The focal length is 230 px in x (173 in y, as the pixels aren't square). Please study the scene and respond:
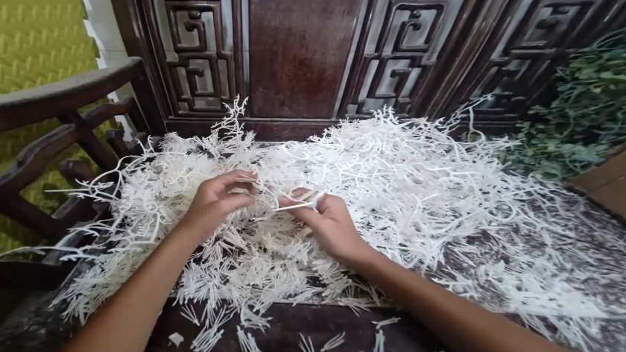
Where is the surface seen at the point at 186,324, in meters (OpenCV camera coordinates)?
(-0.130, 0.207, 0.217)

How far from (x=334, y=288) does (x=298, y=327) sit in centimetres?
6.5

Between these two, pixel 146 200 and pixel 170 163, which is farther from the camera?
pixel 170 163

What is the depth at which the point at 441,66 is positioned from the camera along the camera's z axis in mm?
498

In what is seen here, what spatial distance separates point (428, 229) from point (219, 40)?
51.8 cm

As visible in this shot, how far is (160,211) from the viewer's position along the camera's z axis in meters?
0.285

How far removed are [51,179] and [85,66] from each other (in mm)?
298

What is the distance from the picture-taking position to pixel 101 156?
285 mm

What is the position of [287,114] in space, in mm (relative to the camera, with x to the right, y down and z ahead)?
(-57, -178, 515)

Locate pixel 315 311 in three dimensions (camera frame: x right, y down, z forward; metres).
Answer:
(0.001, 0.197, 0.262)

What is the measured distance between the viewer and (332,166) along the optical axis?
17.44 inches

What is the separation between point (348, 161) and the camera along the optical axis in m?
0.453

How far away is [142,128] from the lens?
16.15 inches

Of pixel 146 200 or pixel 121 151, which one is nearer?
pixel 146 200

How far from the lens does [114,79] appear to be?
0.992 feet

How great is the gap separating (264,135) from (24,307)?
0.535 metres

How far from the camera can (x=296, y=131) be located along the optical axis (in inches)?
21.71

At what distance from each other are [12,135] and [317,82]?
510 millimetres

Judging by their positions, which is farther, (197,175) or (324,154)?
(324,154)

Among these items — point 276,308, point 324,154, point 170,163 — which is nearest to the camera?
point 276,308

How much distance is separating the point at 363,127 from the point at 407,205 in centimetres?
20.7

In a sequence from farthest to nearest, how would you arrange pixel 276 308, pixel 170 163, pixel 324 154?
1. pixel 324 154
2. pixel 170 163
3. pixel 276 308

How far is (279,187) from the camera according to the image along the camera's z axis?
0.278m
